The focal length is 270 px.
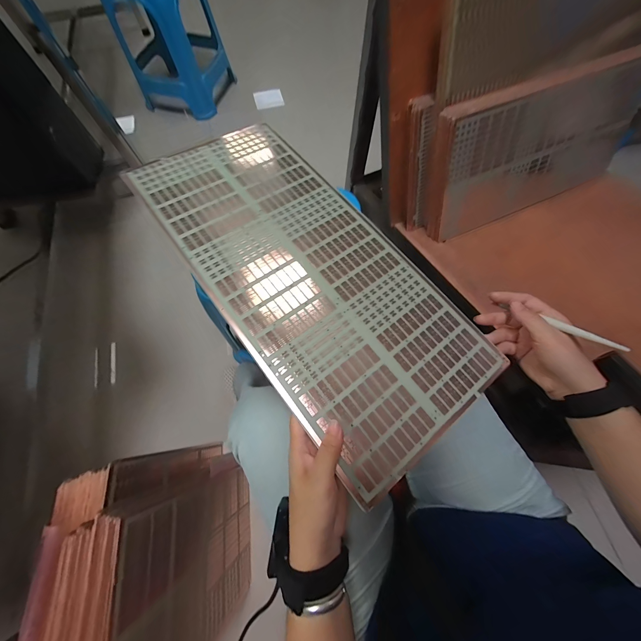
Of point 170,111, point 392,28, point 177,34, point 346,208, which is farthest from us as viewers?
point 170,111

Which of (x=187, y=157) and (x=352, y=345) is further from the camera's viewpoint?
(x=187, y=157)

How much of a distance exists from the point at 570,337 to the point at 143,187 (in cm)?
56.7

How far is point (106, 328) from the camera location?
2.880 ft

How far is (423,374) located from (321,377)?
0.118 m

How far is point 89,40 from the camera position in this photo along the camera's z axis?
4.223ft

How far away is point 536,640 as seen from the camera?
302 millimetres

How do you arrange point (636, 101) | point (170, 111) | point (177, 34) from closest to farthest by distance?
point (636, 101) → point (177, 34) → point (170, 111)

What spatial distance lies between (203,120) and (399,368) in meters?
1.472

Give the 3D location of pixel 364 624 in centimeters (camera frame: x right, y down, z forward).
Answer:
(5.2, 35.6, 31.9)

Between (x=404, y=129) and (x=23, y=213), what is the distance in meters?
1.459

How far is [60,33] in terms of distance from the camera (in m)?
1.220

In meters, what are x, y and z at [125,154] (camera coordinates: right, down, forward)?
(-0.655, -0.560, 0.914)

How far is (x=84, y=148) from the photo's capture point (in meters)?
0.909

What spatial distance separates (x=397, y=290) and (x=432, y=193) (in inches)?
13.66

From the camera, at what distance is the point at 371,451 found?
0.920 ft

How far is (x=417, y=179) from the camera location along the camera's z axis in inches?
22.87

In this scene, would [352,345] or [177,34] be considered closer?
[352,345]

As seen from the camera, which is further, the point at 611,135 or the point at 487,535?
the point at 611,135

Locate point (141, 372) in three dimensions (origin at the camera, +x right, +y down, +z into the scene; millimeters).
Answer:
(-592, 171, 898)

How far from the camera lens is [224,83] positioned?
131.5 cm

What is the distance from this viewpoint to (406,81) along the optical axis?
498mm

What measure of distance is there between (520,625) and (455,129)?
710 millimetres
